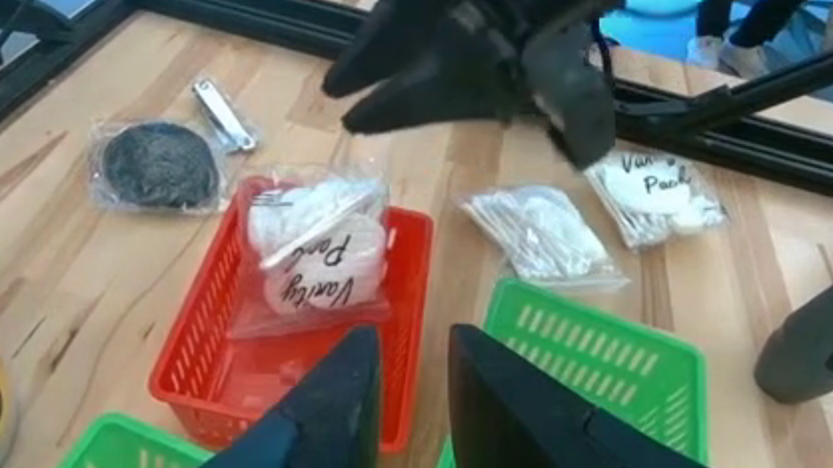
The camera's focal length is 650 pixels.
Query: Relative to the gripper's fingertips, which is farther away, the dark grey roll-on bottle or the white packet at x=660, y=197?
Result: the white packet
Query: In a straight line, is the green basket at x=614, y=361 within 50 centimeters of where the gripper's fingertips are?
Result: yep
Query: If the gripper moves 40 centimeters straight forward, do its fingertips overshoot the position level with the red basket at x=220, y=375?
Result: yep
Query: In relation to the red basket at x=220, y=375, is the dark grey roll-on bottle right or left in the image?
Result: right
